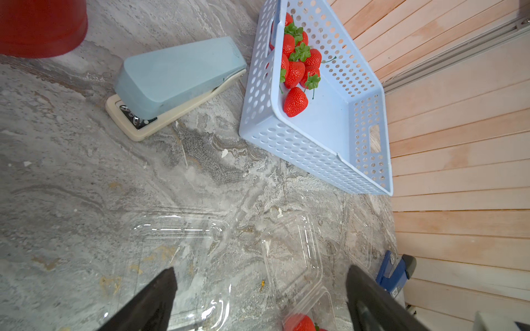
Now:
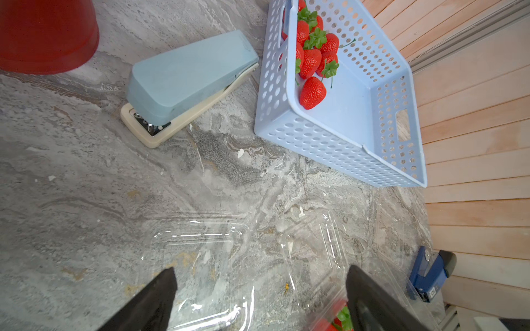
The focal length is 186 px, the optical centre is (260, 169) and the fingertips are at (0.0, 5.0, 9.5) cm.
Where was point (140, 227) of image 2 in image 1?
[119, 219]
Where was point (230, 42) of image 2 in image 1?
[220, 47]
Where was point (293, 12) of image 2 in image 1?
[281, 26]
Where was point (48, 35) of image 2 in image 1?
[36, 20]
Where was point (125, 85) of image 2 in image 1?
[112, 77]
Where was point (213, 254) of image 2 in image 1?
[192, 249]
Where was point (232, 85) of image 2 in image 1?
[219, 87]
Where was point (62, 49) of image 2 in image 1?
[49, 34]
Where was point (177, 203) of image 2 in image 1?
[158, 197]
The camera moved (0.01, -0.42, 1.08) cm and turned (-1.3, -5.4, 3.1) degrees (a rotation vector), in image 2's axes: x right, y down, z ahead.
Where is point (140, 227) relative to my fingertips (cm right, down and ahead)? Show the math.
Same point in image 1: (119, 219)
Lens distortion: small
Corrected for the turn = (119, 219) rotated by (1.3, 5.4, -3.1) degrees = (148, 218)
Shift in y = 218 - 227 = -9 px, too small to triangulate
Depth ≈ 15.7 cm
Right of the camera ≈ -10.1 cm
Down from the camera ≈ 4.6 cm
Offset = (right, down, depth) - fingertips = (-10.1, 4.6, 15.7) - (0.0, 5.0, 9.5) = (-10.1, -0.4, 6.2) cm
Is that point where the fingertips would close? no
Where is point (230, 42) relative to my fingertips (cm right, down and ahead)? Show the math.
Same point in image 1: (220, 47)
Lens distortion: small
Corrected for the turn = (220, 47) rotated by (1.3, 5.4, -3.1) degrees = (231, 45)
Shift in y = 45 - 42 = 3 px, too small to triangulate
Depth ≈ 17.9 cm
Right of the camera ≈ -2.9 cm
Down from the camera ≈ -11.5 cm
Offset = (right, down, depth) - fingertips = (-2.9, -11.5, 17.9) - (0.0, 5.0, 9.5) = (-2.9, -16.5, 8.4) cm
Is that point where the fingertips would close? no
